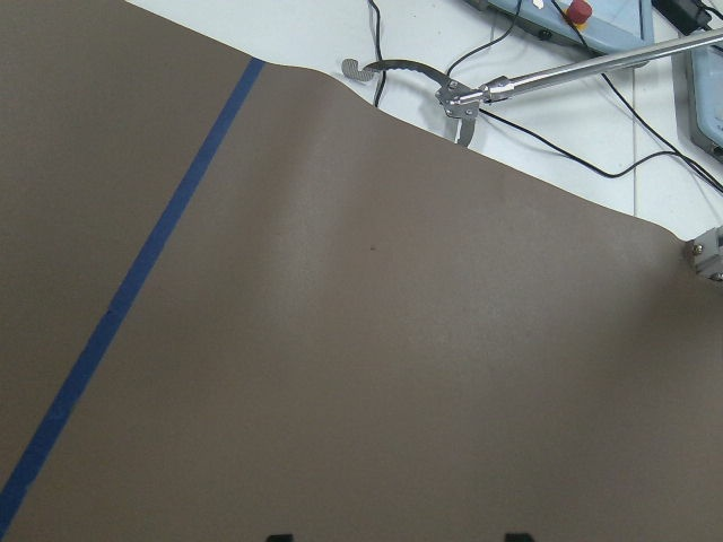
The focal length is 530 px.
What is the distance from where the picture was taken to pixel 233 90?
360 millimetres

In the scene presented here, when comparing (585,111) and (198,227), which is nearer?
(198,227)

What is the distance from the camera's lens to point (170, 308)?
283 millimetres

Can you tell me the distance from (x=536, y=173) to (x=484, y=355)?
0.311 meters

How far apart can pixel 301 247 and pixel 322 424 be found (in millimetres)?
106

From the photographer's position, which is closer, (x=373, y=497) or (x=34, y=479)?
(x=34, y=479)

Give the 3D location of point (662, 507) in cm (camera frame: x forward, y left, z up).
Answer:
(31.7, -18.2, -14.2)

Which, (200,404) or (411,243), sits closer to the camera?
(200,404)

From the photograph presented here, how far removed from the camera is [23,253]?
0.896ft

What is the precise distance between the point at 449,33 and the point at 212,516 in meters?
0.584

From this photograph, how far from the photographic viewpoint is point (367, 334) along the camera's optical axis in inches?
12.21

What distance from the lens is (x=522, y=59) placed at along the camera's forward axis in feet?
2.134

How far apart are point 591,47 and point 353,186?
0.479 metres

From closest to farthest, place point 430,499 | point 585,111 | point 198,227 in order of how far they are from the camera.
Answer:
point 430,499, point 198,227, point 585,111

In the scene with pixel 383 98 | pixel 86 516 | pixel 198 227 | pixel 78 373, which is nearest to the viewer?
pixel 86 516

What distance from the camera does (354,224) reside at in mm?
341

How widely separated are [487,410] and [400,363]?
0.059m

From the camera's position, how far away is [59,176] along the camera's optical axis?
0.974ft

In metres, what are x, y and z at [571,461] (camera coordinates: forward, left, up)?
(0.313, -0.124, -0.112)

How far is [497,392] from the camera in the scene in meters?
0.318

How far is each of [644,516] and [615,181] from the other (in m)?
0.401

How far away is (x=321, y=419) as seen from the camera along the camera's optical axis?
0.281m

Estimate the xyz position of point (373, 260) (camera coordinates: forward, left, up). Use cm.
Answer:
(33.3, -0.7, 0.9)
